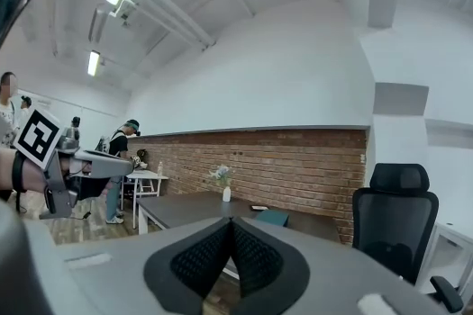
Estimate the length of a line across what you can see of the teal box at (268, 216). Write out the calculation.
Physical size ≈ 15.3 cm
Opposite edges: (258, 214), (288, 220)
Size in the image = √((288 - 258)² + (220 - 214)²) = 31 px
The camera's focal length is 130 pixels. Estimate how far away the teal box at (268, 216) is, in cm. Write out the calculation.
Depth = focal length · physical size / size in the image = 130 · 15.3 / 31 = 64.2 cm
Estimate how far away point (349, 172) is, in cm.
78.0
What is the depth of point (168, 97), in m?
2.098
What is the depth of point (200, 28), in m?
1.404
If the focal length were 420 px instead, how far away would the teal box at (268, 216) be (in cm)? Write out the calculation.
Depth = focal length · physical size / size in the image = 420 · 15.3 / 31 = 207.3 cm
